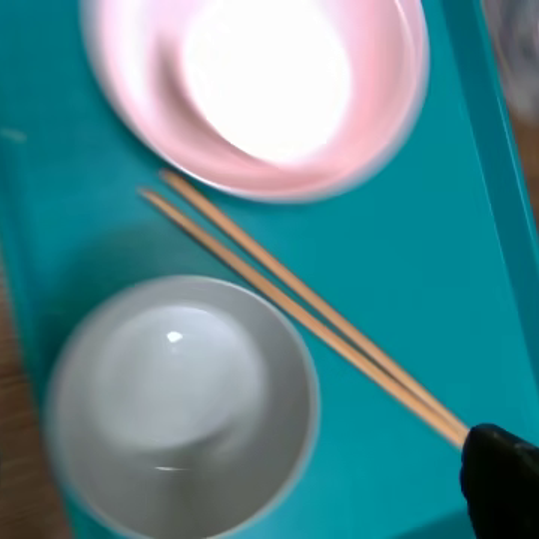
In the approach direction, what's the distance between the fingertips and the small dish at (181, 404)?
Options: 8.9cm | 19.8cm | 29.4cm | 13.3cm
13.3cm
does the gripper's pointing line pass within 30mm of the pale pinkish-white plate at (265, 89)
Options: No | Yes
No
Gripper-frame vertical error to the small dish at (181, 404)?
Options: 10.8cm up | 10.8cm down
10.8cm down
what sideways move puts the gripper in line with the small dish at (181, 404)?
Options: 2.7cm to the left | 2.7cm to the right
2.7cm to the left
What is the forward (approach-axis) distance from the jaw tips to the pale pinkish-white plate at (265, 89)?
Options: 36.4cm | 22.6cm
22.6cm
